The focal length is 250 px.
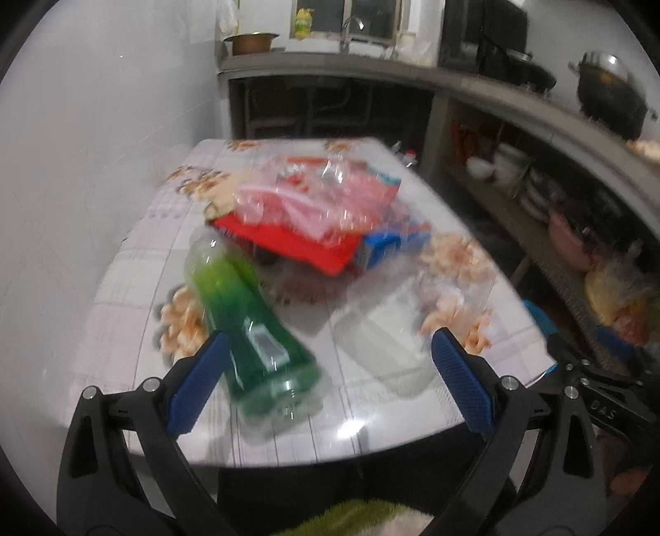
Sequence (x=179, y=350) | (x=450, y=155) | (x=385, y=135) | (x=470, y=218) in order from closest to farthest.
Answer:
(x=179, y=350) < (x=450, y=155) < (x=470, y=218) < (x=385, y=135)

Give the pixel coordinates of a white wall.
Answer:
[83,144]

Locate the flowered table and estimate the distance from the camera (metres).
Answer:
[136,268], 0.258 metres

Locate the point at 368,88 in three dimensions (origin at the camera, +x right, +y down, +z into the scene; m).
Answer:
(0.211, -0.996, 1.185)

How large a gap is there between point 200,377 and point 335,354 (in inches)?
6.14

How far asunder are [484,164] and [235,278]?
105.8 centimetres

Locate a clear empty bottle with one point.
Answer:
[396,330]

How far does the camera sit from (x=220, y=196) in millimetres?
285

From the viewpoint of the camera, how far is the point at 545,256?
560 mm

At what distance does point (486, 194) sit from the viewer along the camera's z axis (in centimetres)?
80.4

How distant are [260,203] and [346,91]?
4.444 feet

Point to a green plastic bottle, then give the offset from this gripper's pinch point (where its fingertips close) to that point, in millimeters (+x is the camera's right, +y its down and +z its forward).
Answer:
(252,326), offset (-53, 8, 31)

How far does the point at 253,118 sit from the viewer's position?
4.507ft

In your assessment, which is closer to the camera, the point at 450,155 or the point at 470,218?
the point at 450,155

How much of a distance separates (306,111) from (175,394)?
153.0cm

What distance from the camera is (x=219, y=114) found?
3.089 ft

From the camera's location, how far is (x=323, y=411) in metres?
0.180

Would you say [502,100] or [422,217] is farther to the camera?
[502,100]

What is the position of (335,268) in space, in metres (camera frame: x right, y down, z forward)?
(0.003, 0.004, 0.193)

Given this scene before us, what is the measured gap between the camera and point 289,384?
0.437 ft

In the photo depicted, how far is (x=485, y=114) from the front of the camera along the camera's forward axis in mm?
890
